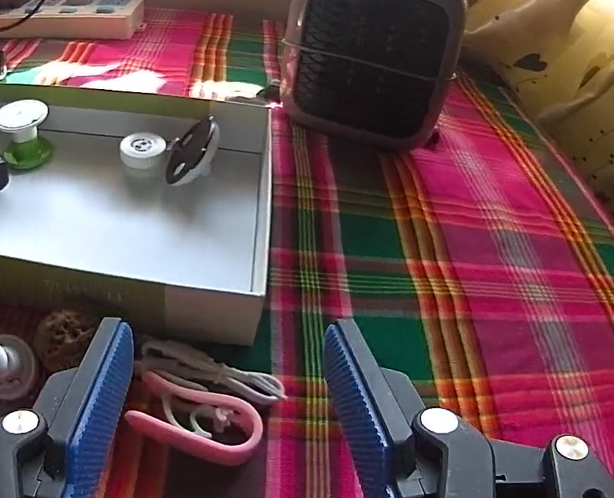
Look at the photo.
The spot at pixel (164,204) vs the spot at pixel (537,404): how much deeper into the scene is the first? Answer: 1.6 in
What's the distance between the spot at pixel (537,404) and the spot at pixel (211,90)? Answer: 12.3 in
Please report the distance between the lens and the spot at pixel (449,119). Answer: 16.2 in
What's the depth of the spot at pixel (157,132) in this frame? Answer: 11.0 in
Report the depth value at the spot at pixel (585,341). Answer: 9.6 in
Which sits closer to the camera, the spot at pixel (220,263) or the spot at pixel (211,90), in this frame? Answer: the spot at pixel (220,263)
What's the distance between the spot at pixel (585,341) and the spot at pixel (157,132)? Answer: 11.5 in
